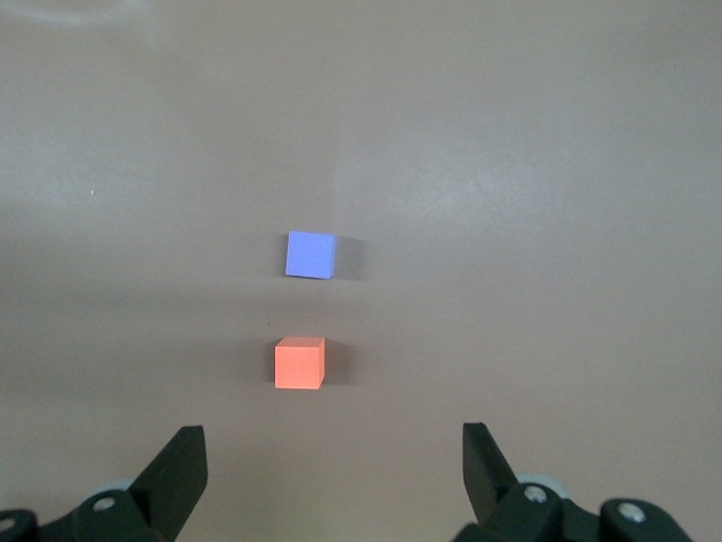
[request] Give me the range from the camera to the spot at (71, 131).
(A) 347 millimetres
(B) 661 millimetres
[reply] (B)
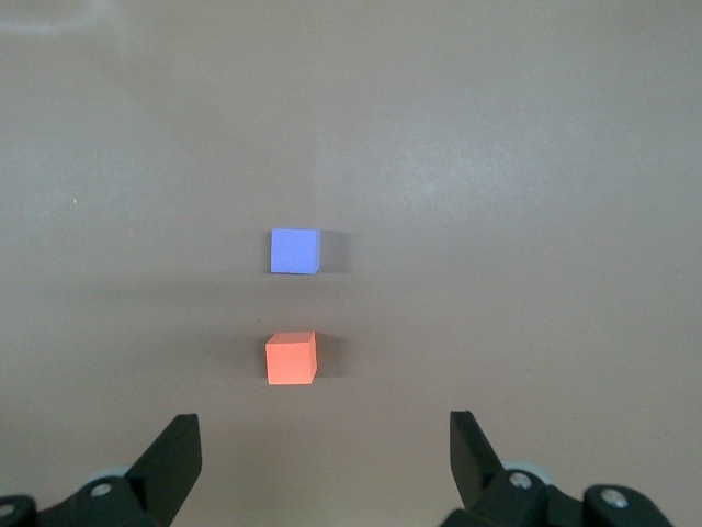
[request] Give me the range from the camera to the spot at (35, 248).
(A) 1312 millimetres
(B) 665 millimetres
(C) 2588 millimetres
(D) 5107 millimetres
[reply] (B)
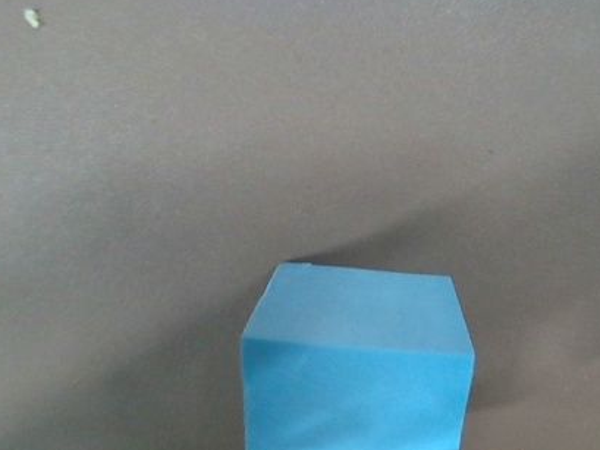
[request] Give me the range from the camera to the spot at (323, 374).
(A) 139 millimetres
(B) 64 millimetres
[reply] (A)
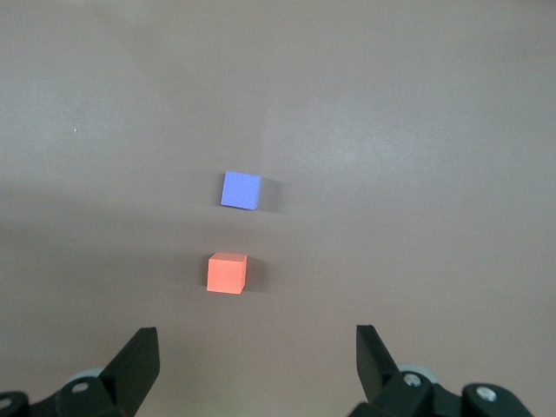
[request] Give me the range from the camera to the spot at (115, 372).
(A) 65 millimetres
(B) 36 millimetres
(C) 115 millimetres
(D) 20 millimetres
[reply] (C)
